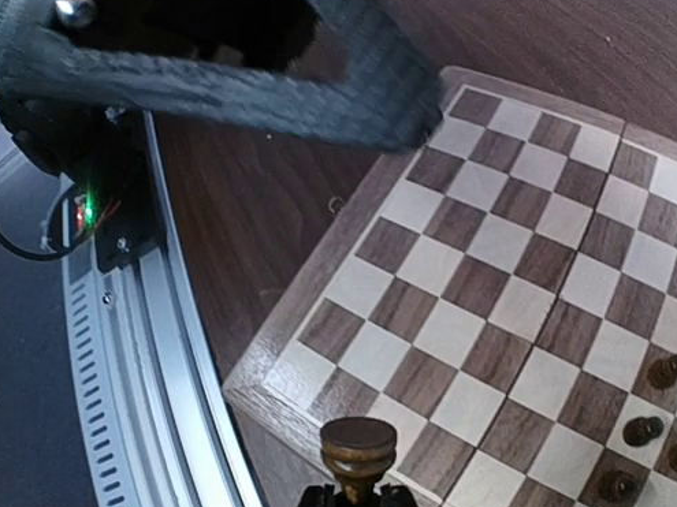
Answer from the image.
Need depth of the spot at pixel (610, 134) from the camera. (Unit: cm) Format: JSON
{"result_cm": 26.6}

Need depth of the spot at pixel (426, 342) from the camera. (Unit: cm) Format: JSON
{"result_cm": 24.3}

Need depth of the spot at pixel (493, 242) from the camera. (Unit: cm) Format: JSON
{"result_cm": 25.7}

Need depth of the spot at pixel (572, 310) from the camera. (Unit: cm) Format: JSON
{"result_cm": 22.6}

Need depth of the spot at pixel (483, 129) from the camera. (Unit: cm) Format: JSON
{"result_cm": 29.5}

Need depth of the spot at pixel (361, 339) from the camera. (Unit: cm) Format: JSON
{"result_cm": 25.4}

